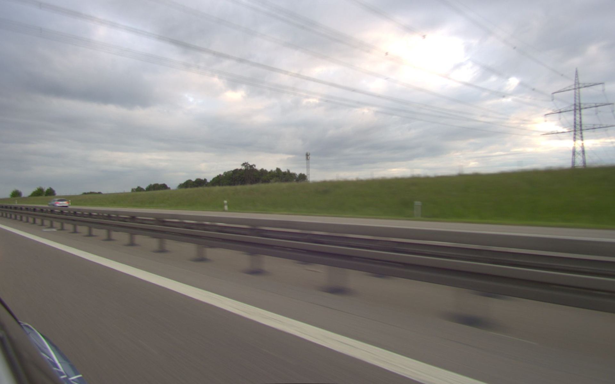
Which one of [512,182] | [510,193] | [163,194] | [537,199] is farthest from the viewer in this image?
[163,194]

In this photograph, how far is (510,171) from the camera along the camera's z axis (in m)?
28.9

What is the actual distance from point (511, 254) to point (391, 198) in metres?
22.4

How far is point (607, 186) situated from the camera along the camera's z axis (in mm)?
19998

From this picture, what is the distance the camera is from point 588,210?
17820mm

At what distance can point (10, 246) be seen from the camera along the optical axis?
9.99m

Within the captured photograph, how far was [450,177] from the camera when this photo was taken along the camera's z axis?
29897mm

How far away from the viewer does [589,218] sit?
16.5 metres

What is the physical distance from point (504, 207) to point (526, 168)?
32.8 feet

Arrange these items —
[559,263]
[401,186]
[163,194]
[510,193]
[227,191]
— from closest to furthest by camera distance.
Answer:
[559,263], [510,193], [401,186], [227,191], [163,194]

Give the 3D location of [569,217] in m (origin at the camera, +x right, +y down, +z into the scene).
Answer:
(14.40, 1.41, 17.26)

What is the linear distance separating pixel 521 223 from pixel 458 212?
200 inches

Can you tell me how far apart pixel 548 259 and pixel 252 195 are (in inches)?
1459

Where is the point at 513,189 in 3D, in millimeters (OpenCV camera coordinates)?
(14602, -84, 22133)

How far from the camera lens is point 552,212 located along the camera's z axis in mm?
18599

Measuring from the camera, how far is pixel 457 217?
813 inches

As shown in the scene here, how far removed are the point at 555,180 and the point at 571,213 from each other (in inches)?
229

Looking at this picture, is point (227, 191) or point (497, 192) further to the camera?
point (227, 191)

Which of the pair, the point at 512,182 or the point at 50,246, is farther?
the point at 512,182

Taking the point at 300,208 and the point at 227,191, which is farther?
the point at 227,191

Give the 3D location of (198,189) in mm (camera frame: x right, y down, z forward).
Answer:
(-17998, -155, 55070)

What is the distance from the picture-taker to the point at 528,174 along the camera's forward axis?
25506 millimetres

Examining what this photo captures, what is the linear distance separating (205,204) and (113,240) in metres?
30.1
